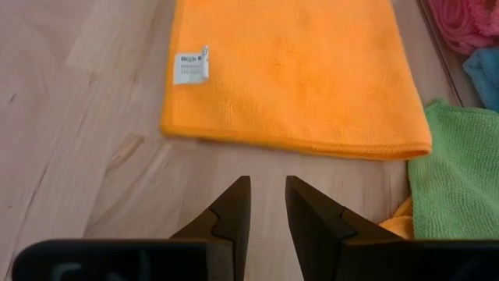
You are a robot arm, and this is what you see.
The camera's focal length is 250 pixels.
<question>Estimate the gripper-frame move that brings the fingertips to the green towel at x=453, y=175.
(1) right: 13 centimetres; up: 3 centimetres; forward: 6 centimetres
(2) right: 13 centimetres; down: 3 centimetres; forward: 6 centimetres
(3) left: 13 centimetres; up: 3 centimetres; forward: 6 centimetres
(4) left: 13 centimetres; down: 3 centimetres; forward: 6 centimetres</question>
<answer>(2)</answer>
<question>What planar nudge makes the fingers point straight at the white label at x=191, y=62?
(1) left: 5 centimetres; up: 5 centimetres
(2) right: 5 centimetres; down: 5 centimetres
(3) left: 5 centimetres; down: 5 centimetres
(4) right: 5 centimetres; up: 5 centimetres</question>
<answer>(1)</answer>
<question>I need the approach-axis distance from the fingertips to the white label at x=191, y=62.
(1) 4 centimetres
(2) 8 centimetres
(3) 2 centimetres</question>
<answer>(2)</answer>
